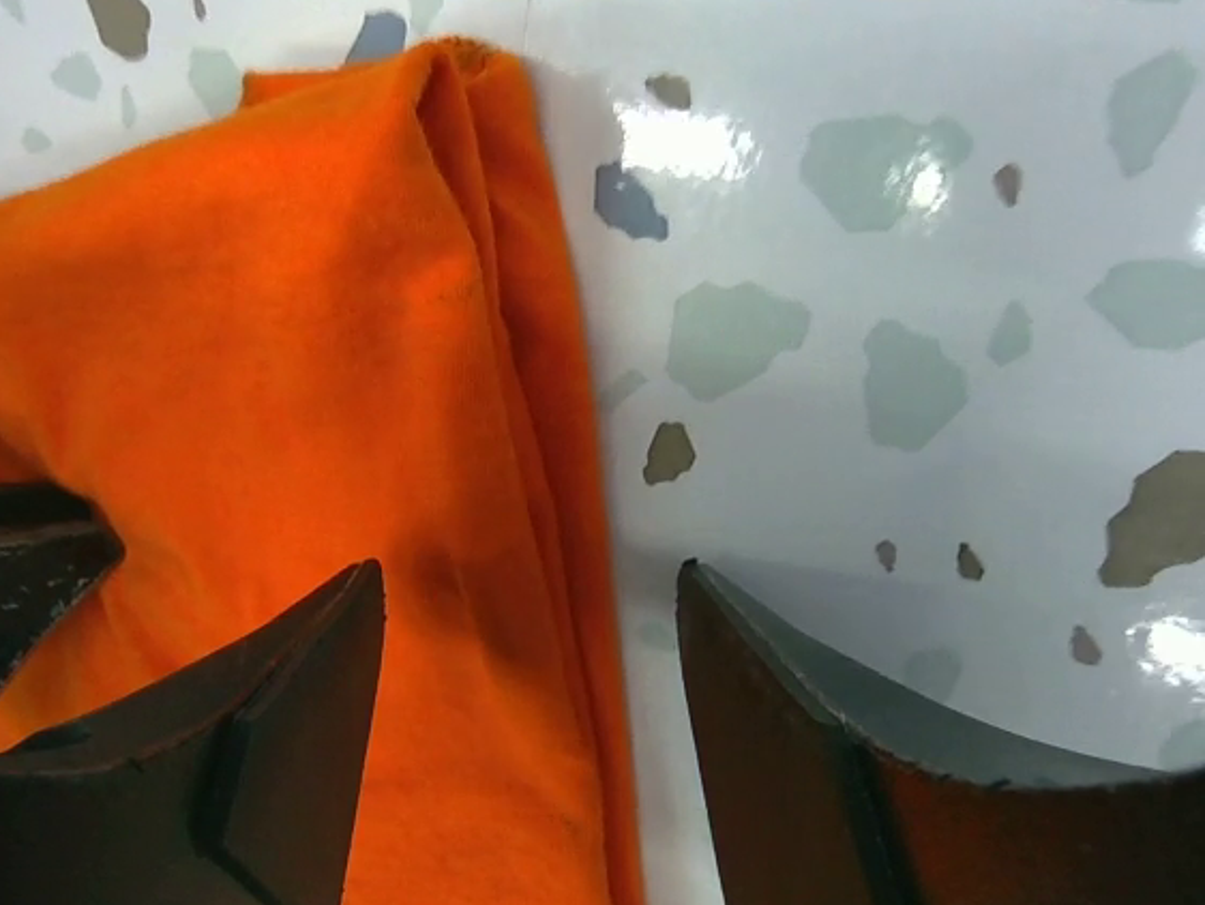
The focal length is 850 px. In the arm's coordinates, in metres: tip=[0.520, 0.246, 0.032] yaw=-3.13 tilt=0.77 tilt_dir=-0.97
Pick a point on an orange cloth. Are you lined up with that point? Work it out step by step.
Orange cloth: at (284, 331)
Where the gripper would land if lowered vertically: (531, 577)
Offset right in the picture ≈ -0.039 m
Offset up in the picture ≈ 0.043 m
Picture right, in the arm's axes = (cos(yaw), sin(yaw)) = (cos(-3.13), sin(-3.13)) = (-1.000, -0.012)
Picture up, in the arm's axes = (-sin(yaw), cos(yaw)) = (0.012, -1.000)
Move = offset right × picture right + offset up × picture up = -0.039 × (-1.000, -0.012) + 0.043 × (0.012, -1.000) = (0.040, -0.043) m
Target = tip + move = (0.520, 0.246) + (0.040, -0.043) = (0.560, 0.203) m
Distance to move = √(0.040² + (-0.043)²) = 0.059 m
Lined up (within 0.02 m)? 0.059 ≥ 0.02, so no
